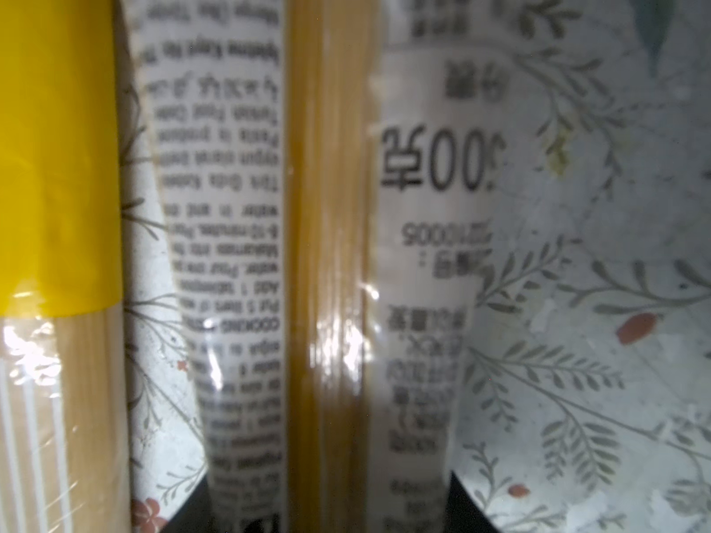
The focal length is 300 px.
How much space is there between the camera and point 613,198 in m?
0.084

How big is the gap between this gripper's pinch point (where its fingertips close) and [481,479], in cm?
5.4

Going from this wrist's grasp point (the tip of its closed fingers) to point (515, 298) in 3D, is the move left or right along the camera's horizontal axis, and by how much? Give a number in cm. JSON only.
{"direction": "right", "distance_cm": 5.5}

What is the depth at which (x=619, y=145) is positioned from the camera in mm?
81

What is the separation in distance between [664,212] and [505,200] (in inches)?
1.59

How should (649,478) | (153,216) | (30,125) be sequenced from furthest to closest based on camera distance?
(649,478), (153,216), (30,125)

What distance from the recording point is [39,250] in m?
0.065

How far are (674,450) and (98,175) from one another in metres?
0.181

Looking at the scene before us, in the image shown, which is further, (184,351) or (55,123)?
(184,351)

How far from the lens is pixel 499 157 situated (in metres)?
0.081

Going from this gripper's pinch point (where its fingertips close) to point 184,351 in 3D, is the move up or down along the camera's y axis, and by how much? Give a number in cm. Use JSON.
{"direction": "up", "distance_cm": 2.3}

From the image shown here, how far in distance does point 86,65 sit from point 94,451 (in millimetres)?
99

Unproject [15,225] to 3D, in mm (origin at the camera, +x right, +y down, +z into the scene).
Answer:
(-79, -9, 62)

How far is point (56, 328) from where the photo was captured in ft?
0.231

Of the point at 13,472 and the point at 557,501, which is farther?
the point at 557,501

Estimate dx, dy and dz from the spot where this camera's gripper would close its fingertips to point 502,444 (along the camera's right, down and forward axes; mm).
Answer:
(56, 5, 6)

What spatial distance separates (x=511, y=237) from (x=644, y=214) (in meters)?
0.033

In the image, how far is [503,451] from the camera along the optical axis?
102 millimetres

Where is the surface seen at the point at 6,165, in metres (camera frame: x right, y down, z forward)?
(-0.078, -0.021, 0.059)

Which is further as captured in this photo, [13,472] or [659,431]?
[659,431]

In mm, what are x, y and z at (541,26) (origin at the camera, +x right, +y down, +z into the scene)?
(45, -54, 75)

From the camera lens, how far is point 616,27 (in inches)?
2.96

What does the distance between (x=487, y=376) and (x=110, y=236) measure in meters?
0.116

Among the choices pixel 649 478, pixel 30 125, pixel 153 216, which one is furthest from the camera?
pixel 649 478

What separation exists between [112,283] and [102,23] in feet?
0.199

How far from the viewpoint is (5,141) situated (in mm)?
58

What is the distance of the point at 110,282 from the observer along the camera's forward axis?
3.07 inches
